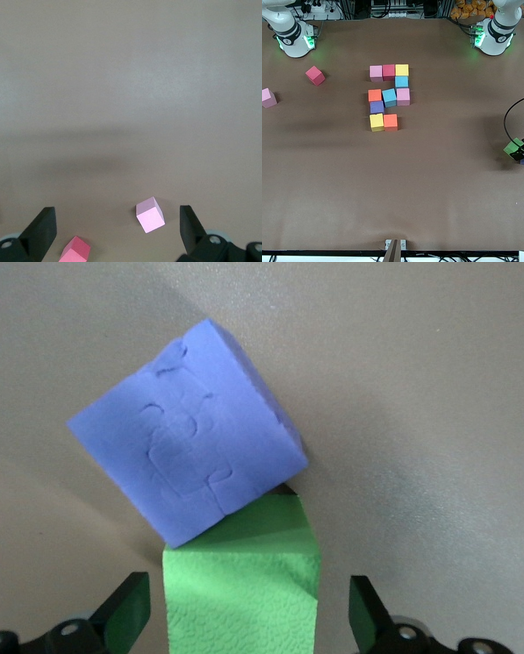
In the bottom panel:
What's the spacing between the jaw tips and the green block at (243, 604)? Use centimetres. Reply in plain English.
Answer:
It measures 2.9 cm.
